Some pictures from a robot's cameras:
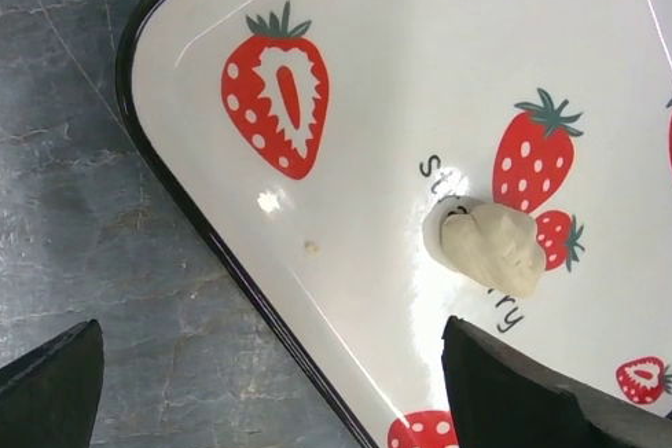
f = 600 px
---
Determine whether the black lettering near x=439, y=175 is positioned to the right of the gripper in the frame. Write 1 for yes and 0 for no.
1
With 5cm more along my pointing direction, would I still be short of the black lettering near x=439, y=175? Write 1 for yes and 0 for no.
1
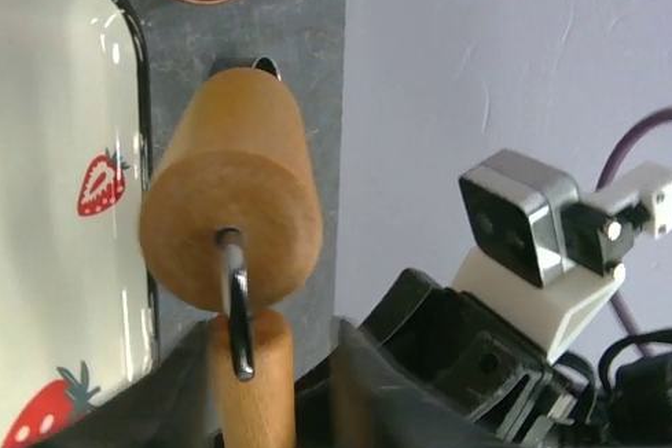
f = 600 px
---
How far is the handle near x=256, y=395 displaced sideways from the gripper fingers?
0.6cm to the left
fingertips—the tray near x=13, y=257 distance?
18.6cm
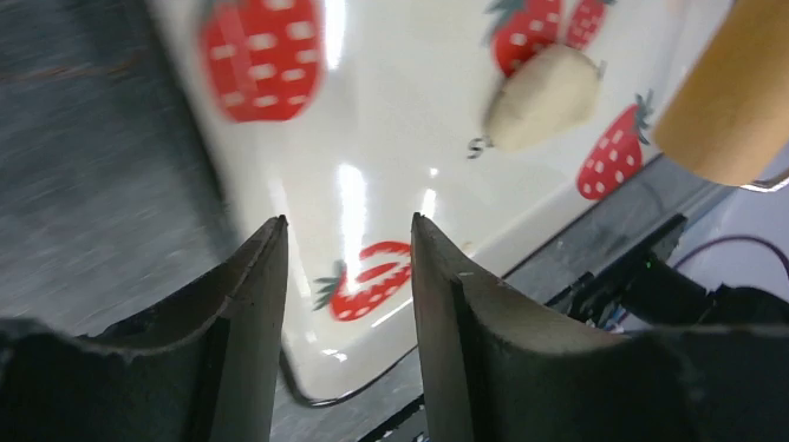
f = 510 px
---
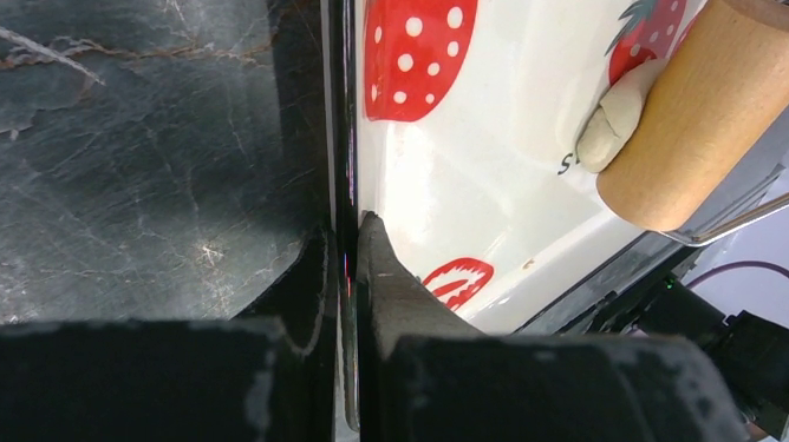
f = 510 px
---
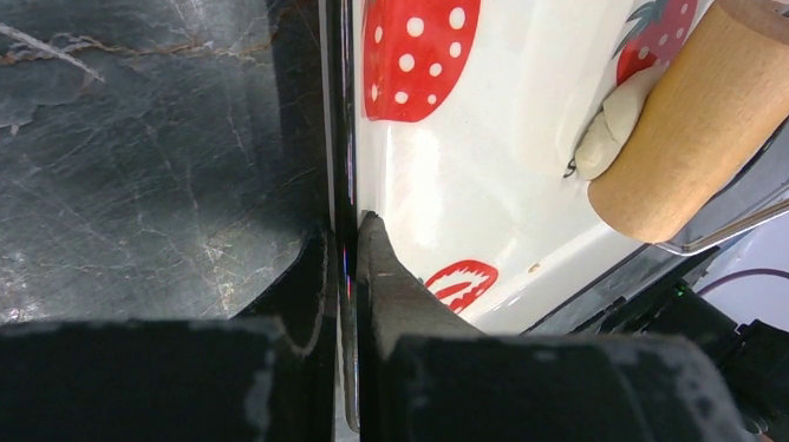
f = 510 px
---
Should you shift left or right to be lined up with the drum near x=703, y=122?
right
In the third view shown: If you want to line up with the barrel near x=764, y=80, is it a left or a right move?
right
